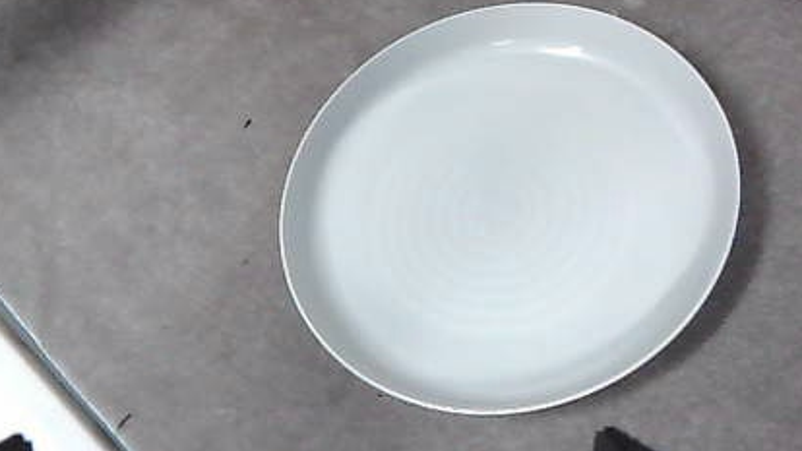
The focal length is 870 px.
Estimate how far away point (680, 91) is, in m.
0.35
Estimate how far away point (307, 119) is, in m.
0.43
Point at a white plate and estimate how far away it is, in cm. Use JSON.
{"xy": [512, 194], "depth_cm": 37.1}
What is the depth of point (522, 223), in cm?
36.4
